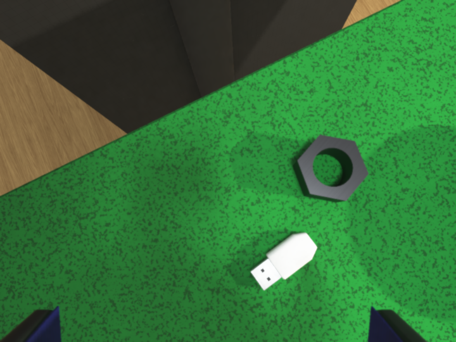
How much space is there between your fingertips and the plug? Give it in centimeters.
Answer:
8.0
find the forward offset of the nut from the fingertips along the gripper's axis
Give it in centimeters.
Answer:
8.2
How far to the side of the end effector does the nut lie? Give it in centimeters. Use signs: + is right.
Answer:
7.0
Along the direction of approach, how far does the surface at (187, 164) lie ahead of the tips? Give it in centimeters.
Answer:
9.9
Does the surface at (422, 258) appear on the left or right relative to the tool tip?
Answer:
right
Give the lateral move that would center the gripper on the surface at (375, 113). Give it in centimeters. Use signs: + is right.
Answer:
9.3
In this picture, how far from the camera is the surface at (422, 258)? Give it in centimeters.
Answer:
16.8
